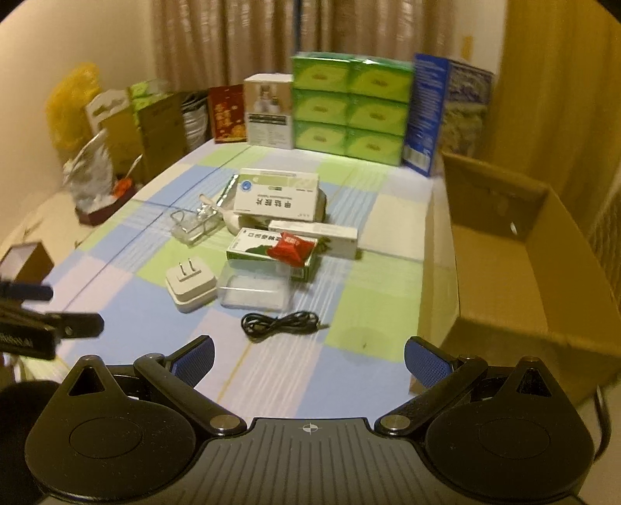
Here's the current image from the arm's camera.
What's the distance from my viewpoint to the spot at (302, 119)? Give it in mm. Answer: 635 mm.
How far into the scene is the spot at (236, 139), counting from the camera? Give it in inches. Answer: 28.5 in.
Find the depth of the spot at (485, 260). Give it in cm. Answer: 41.1 cm.
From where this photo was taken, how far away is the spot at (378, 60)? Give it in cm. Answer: 48.8 cm.
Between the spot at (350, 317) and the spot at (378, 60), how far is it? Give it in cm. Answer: 52.8 cm.
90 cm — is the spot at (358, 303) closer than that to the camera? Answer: Yes.
